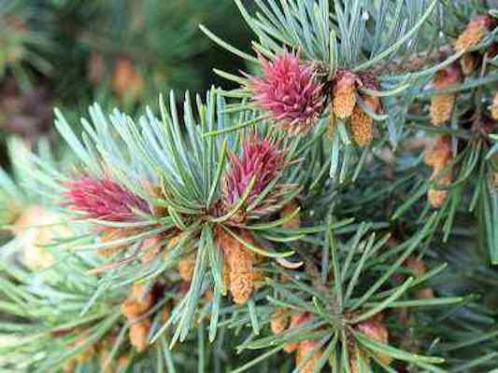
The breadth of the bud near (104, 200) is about 1.2 centimetres.
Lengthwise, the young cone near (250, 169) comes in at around 2.4 centimetres.
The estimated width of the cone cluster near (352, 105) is 1.4 centimetres.
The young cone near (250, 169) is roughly 1.4 centimetres across.
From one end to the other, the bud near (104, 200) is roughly 2.4 centimetres.
